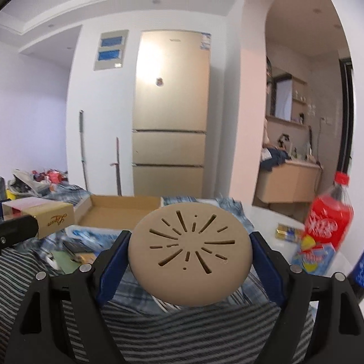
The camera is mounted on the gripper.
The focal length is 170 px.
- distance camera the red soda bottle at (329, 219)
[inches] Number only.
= 8.0
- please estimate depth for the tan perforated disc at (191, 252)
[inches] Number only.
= 3.5
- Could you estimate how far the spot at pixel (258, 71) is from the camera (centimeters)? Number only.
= 111.2
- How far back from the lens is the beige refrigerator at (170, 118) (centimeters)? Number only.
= 114.5
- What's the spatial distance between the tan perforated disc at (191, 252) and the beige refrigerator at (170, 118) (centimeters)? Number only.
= 116.6
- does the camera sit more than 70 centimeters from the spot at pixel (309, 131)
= yes
